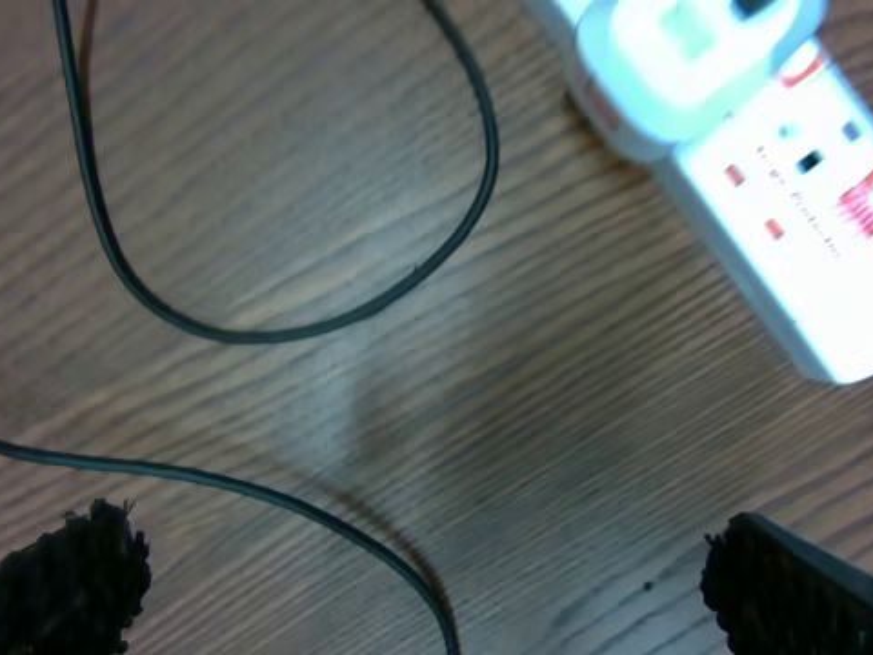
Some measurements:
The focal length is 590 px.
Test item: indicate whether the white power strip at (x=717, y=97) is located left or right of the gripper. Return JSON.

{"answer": "right"}

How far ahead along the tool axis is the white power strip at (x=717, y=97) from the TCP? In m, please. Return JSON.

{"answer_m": 0.107}

